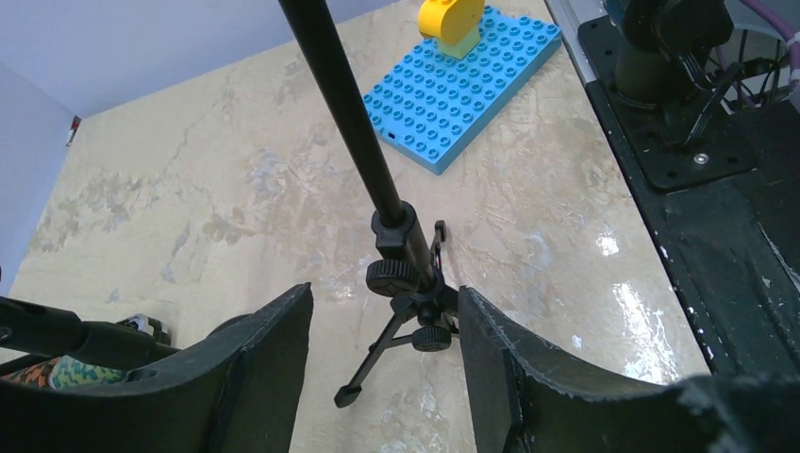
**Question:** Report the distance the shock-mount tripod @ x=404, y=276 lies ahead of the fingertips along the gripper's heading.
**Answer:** That'd be 0.6 inches.

